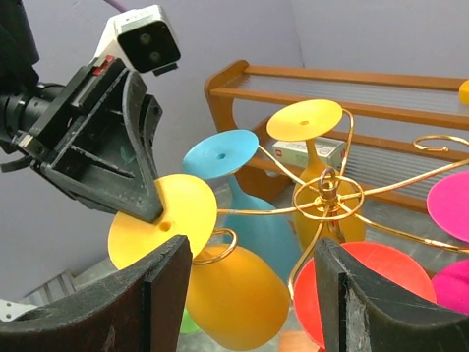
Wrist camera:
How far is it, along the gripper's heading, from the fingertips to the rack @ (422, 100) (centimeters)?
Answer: 31.1
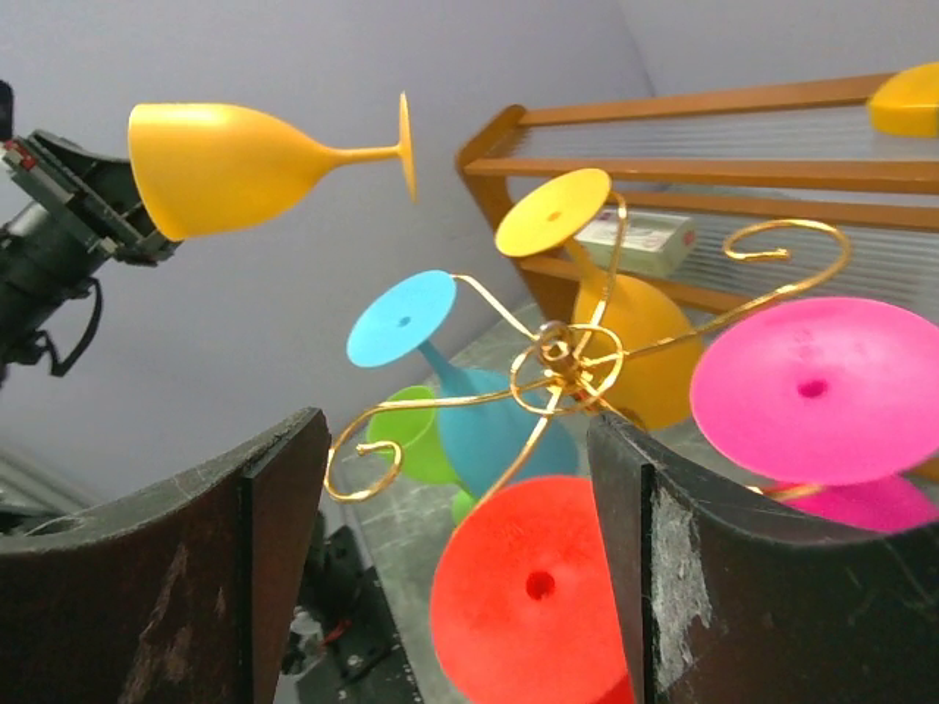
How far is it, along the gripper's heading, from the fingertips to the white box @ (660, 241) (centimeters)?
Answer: 32.7
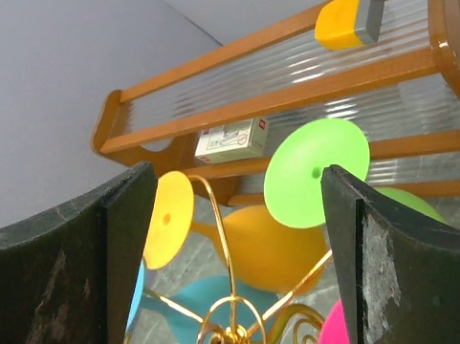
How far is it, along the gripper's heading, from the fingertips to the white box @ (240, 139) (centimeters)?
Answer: 22.8
